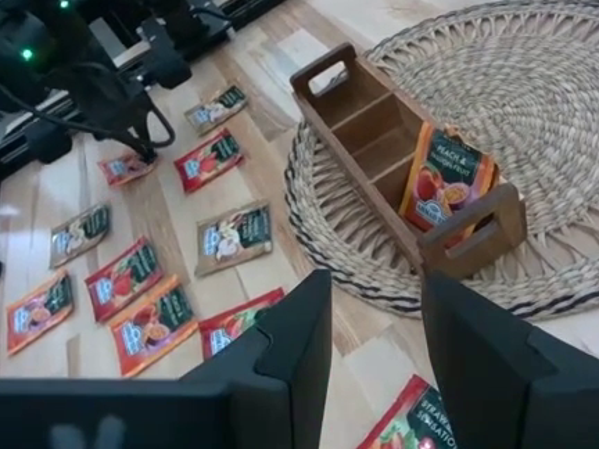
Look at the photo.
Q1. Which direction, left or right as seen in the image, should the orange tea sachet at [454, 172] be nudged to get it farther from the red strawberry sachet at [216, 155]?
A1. right

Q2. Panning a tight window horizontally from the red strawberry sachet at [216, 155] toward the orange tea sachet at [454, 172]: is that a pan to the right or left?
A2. right

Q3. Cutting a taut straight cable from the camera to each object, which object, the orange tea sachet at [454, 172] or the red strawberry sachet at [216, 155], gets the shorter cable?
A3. the orange tea sachet

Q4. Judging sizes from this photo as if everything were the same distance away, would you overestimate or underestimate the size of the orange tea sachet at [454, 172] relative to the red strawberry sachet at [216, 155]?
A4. overestimate

